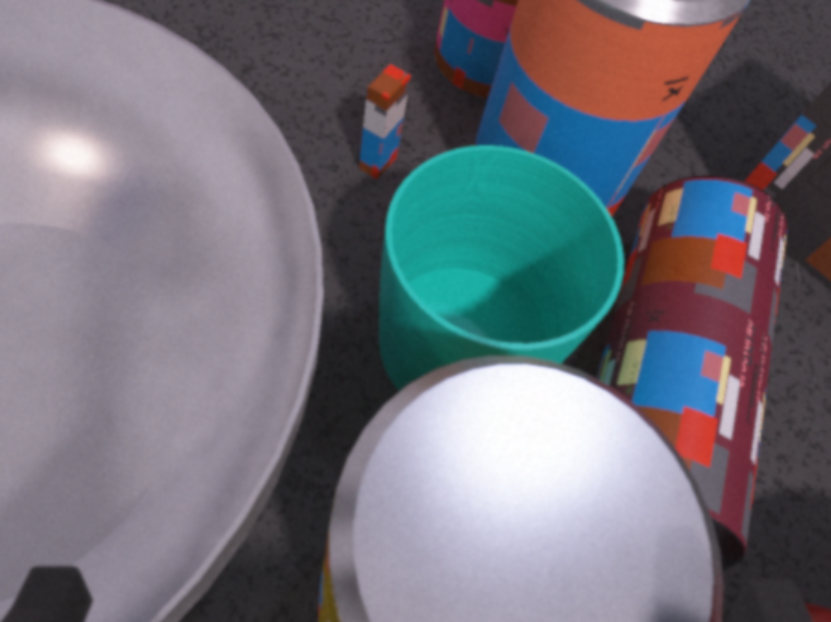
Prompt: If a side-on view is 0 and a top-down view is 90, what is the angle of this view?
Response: 61 degrees

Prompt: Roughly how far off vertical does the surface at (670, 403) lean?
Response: 68 degrees

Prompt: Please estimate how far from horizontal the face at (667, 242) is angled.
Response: 49 degrees

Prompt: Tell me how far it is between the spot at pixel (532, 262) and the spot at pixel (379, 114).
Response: 0.08 m

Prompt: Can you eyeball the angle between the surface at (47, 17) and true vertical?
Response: 4 degrees

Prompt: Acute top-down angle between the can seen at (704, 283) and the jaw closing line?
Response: 69 degrees

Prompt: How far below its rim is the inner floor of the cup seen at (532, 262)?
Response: 0.07 m

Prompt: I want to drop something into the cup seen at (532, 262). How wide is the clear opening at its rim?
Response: 0.07 m

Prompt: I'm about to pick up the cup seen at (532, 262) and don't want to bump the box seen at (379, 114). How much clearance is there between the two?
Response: 0.05 m

